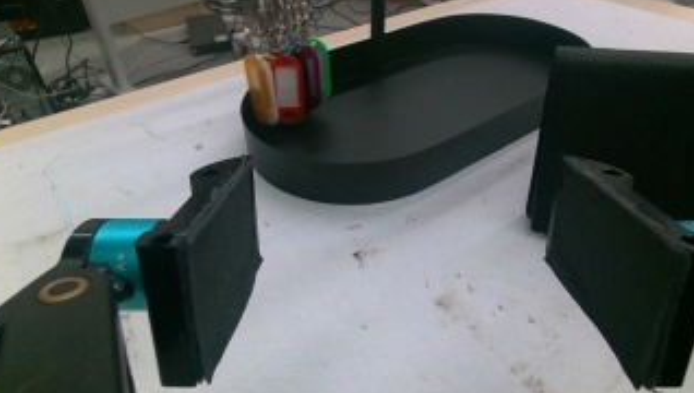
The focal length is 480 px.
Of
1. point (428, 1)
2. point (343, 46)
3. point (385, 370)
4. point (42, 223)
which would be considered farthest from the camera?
point (428, 1)

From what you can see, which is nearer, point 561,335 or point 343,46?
point 561,335

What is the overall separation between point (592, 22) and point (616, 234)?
1.665ft

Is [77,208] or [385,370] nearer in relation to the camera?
[385,370]

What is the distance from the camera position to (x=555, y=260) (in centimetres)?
11.1

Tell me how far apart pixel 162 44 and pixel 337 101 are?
2.109m

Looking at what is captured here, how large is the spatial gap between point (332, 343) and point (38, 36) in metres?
2.681

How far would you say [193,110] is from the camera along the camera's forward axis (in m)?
0.379

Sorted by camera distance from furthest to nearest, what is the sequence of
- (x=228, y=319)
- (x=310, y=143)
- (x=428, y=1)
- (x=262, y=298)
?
(x=428, y=1)
(x=310, y=143)
(x=262, y=298)
(x=228, y=319)

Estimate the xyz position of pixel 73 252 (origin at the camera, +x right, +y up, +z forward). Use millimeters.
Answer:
(-47, -9, 82)

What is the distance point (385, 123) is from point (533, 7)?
1.076 ft

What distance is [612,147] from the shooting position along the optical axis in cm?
21.6

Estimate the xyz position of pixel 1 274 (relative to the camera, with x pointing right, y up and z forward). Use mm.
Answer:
(-180, -40, 252)

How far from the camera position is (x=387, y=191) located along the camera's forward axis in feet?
0.905

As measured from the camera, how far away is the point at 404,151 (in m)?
0.317

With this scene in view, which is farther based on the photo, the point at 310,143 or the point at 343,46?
the point at 343,46

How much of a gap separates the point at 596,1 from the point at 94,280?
64.6 cm

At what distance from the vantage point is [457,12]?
565 millimetres

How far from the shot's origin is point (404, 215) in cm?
27.1

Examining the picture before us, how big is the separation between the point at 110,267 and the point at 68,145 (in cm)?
31.7

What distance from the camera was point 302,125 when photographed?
0.349 meters

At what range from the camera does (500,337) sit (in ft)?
0.676

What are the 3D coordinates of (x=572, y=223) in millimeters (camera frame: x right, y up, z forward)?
(48, -6, 99)
